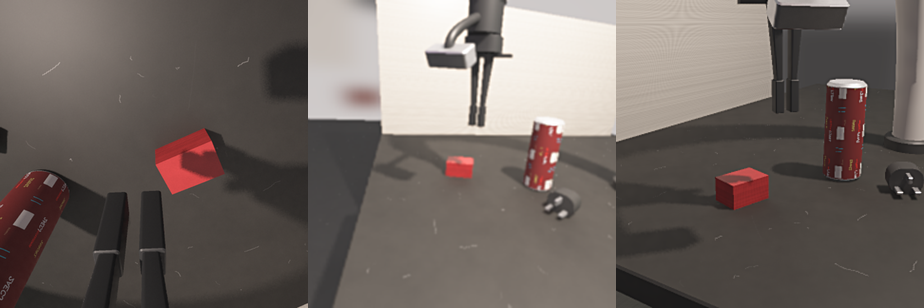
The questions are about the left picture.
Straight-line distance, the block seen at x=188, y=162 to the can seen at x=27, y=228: 14.2cm.
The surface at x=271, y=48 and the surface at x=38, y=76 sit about 19.9cm from each other.
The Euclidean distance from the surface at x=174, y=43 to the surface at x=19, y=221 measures 18.8cm.
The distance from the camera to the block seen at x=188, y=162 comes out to 20.4cm.
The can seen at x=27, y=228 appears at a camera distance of 17.8cm.
